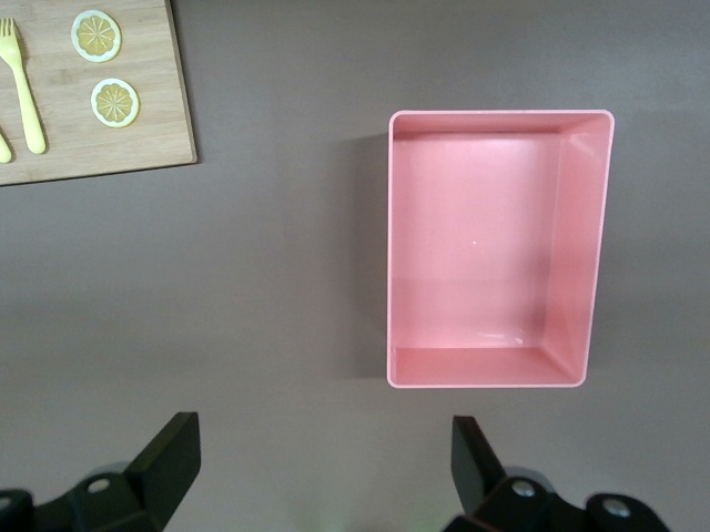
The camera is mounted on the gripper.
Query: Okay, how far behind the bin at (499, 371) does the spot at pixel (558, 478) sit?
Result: 10.8 cm.
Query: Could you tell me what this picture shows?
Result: An empty pink bin sits on a grey surface near a wooden board with two lemon slices and a yellow fork, with black gripper parts at the bottom edge.
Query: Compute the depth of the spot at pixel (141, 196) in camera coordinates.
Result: 57.5 cm.
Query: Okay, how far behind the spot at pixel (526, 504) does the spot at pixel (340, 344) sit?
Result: 51.7 cm.
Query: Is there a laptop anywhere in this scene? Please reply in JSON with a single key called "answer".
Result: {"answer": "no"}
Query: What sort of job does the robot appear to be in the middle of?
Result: Possibly sorting or moving tabletop items
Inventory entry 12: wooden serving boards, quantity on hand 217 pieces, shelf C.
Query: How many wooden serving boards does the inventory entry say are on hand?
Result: The entry lists 217 pieces on hand.
